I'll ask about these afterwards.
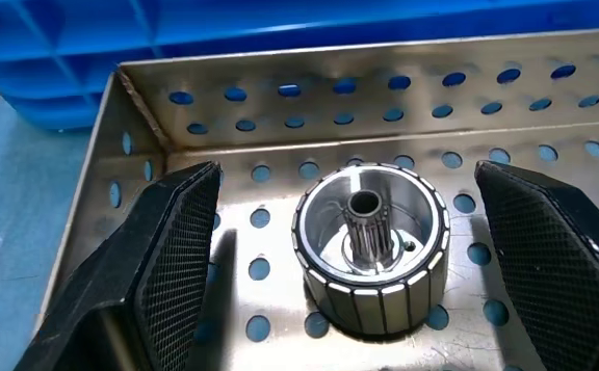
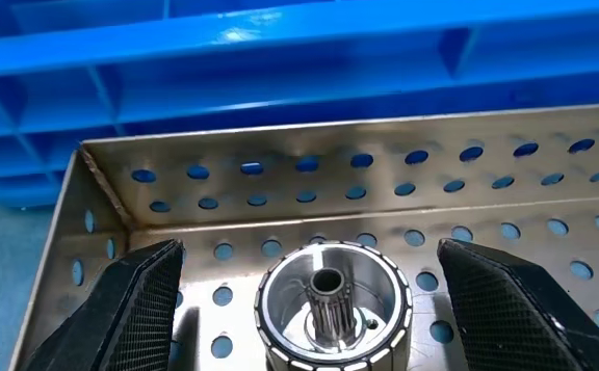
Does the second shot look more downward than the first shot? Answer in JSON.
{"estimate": "no"}
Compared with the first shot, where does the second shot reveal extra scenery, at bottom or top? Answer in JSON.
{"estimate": "top"}
